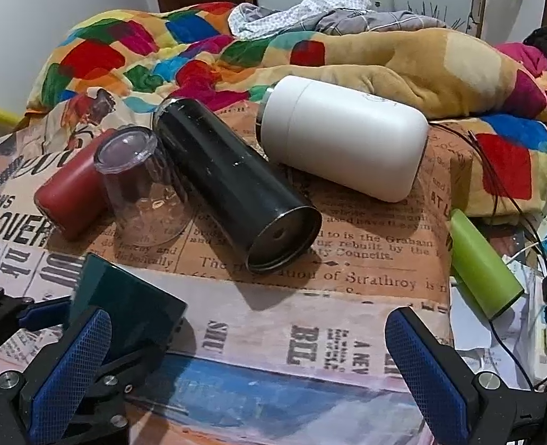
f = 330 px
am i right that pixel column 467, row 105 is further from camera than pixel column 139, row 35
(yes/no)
No.
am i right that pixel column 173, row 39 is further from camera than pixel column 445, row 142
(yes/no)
Yes.
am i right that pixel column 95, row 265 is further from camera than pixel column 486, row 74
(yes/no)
No.
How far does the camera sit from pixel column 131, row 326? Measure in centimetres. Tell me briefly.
16.4 cm, roughly.
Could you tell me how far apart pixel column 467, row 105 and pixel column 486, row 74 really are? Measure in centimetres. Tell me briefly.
Approximately 7.7 cm.
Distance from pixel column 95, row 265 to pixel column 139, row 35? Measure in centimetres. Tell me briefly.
Somewhere around 86.0 cm.
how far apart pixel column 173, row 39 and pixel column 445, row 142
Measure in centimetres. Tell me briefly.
About 79.3 cm, straight-line.
